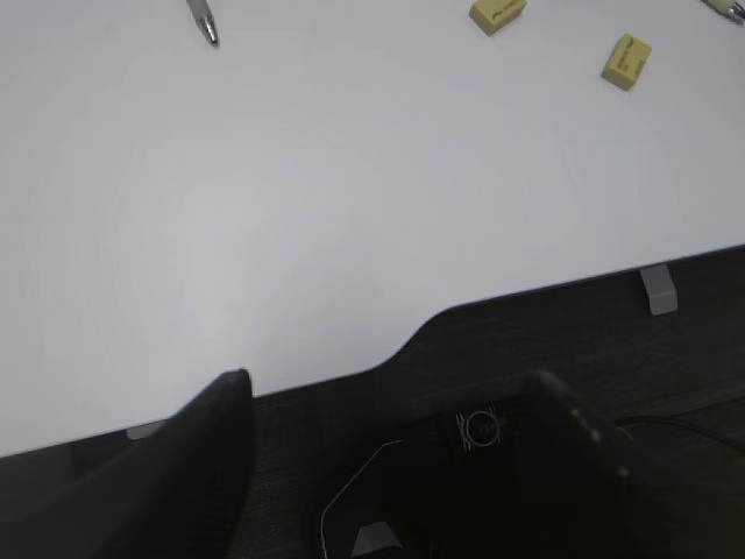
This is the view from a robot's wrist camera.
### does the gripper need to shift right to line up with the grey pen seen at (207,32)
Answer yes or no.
No

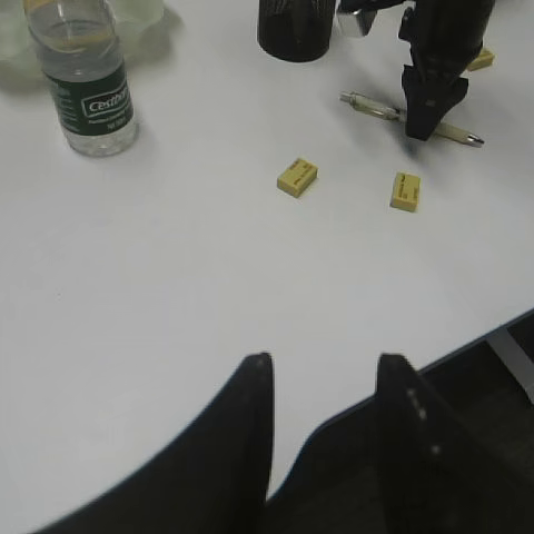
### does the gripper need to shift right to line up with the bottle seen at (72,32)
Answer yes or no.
No

